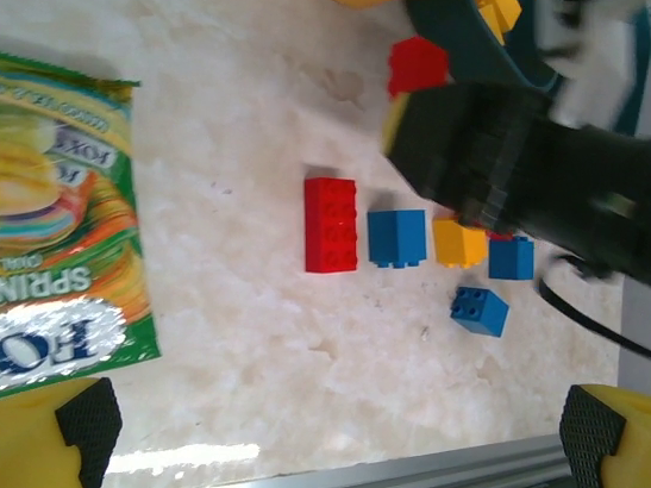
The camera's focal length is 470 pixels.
From where the picture was taken, the spot at pixel (x=61, y=220) is about 206 mm away.
As the crow flies, the spot at pixel (x=577, y=218) to the white arm link at pixel (x=582, y=29) is 82 mm.
In camera coordinates, the snack packet at pixel (x=36, y=337) has a depth of 202 mm.
Comparing the spot at pixel (x=264, y=45) with the spot at pixel (x=577, y=218), the object at greater depth is the spot at pixel (x=264, y=45).
Depth comparison of the spot at pixel (x=217, y=132) and the white arm link at pixel (x=582, y=29): the farther is the spot at pixel (x=217, y=132).
Looking through the camera, the spot at pixel (x=68, y=474) is about 81 mm away.
